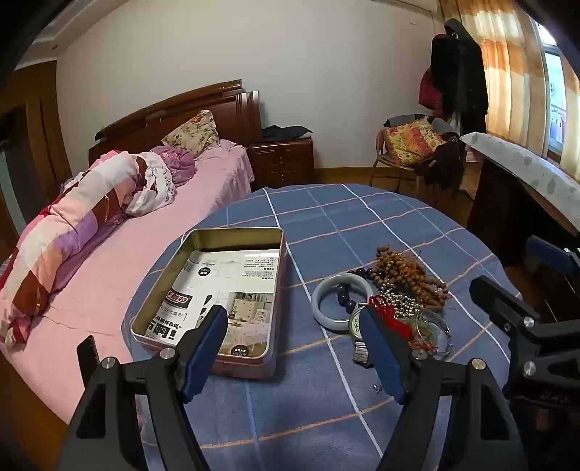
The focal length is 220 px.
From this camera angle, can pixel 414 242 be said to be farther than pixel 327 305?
Yes

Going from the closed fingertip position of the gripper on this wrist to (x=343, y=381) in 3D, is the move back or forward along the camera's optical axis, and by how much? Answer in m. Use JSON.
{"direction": "forward", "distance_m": 0.052}

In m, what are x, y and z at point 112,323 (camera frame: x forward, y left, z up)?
(0.397, 0.444, -0.181)

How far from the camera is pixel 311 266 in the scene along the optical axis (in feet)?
1.037

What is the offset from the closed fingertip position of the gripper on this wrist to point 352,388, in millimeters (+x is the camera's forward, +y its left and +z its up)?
(45, -57, -95)

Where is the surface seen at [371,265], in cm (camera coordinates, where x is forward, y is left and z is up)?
(30.7, -11.3, -2.1)

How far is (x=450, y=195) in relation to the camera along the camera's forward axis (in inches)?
70.61

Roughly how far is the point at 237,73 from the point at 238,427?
227.3cm

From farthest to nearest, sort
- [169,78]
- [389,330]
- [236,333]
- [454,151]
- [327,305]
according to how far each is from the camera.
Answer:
1. [169,78]
2. [454,151]
3. [327,305]
4. [236,333]
5. [389,330]

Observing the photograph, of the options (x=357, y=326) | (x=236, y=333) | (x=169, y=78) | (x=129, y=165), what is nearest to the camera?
(x=357, y=326)

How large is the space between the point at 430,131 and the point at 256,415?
5.708 ft

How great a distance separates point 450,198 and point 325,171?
131.4cm

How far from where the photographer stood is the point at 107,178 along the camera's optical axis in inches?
26.99

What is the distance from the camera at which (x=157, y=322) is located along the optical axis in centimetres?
22.2

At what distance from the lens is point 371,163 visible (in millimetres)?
2155

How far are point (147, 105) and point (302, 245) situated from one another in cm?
238.6

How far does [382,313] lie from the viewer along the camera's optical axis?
197 millimetres

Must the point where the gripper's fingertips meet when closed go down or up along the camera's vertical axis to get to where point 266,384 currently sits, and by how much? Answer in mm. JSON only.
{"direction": "down", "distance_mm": 93}

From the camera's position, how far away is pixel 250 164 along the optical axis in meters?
1.685

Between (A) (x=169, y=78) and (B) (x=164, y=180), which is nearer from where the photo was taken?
(B) (x=164, y=180)

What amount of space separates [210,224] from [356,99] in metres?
2.068

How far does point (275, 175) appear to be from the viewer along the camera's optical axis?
1.789 meters

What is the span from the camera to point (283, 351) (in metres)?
0.215

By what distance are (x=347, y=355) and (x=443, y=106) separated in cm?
211.2

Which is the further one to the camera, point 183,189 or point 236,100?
point 236,100

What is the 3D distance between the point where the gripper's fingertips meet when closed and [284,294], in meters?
0.151

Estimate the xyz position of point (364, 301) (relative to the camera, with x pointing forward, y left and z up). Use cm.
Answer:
(26.0, -8.8, -6.3)
